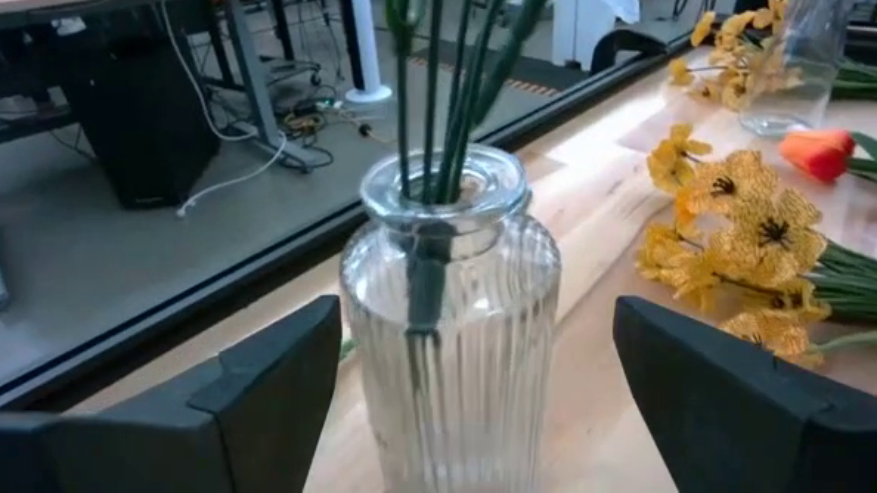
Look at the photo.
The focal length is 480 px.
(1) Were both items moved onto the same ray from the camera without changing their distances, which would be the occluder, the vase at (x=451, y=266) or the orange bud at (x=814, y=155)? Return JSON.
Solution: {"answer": "the vase"}
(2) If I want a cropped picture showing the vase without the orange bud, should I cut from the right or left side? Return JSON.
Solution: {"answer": "right"}
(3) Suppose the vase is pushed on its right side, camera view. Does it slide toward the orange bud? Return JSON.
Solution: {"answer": "no"}
